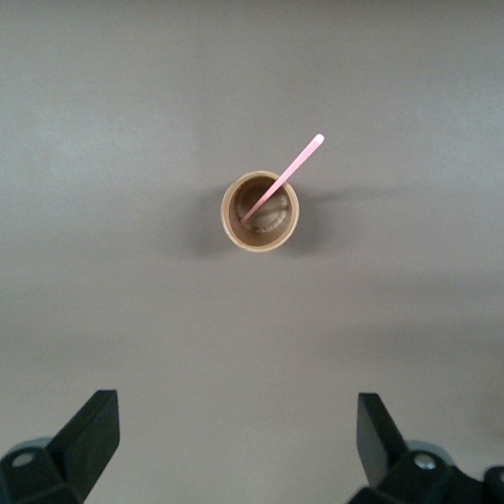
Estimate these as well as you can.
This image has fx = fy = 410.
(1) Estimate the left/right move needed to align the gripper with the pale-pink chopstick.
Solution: Right 52 millimetres.
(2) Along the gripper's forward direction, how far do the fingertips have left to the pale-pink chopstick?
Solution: 194 millimetres.
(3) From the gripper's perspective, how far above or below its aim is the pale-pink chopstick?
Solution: Up 132 millimetres.
